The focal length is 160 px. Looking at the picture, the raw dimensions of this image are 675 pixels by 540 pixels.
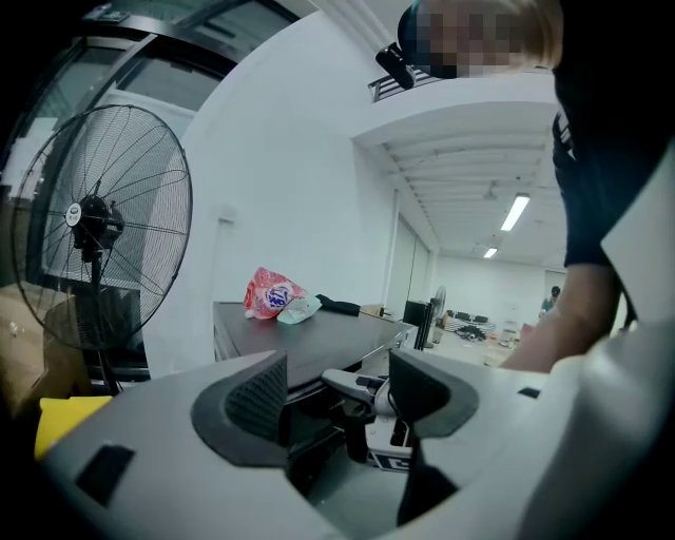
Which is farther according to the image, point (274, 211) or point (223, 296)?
point (274, 211)

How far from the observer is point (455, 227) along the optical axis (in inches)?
126.81

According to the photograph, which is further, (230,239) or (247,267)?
(247,267)

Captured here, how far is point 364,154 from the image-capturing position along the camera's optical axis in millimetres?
1569

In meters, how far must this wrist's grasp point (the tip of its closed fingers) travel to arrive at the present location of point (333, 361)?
0.23

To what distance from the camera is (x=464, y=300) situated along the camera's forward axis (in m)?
3.87

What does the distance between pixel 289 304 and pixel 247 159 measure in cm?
88.6

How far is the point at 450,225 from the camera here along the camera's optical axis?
322.1 cm

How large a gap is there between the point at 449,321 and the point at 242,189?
5409 mm

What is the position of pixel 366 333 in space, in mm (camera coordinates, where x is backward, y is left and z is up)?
(-488, -88, -205)

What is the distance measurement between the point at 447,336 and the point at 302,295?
4696mm

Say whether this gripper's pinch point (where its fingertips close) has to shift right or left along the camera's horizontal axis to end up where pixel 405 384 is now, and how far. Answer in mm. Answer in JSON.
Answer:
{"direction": "right", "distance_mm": 27}

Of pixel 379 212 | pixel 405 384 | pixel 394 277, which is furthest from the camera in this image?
pixel 394 277

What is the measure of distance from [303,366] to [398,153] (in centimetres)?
244.4

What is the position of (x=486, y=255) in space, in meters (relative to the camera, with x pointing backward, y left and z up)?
(-3.550, -4.193, 0.418)

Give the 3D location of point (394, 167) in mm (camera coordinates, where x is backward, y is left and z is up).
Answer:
(-1957, -792, 1471)

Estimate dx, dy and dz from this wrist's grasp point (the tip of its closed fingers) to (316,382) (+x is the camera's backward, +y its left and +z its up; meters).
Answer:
(-0.117, 0.044, -0.130)

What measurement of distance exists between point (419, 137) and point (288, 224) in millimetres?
1823

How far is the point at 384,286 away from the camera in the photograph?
2.19 metres

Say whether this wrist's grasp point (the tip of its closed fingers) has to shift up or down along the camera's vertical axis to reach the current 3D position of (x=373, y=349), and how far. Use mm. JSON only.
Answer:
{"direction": "down", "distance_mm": 148}

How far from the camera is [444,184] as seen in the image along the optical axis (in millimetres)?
2030

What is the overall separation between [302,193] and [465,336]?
5234mm

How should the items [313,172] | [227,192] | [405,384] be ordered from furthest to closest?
[313,172], [227,192], [405,384]

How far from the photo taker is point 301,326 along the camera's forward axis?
0.46 meters

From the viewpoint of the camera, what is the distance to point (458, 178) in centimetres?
180.7

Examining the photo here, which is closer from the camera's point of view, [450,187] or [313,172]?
[313,172]

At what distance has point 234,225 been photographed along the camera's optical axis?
0.77 metres
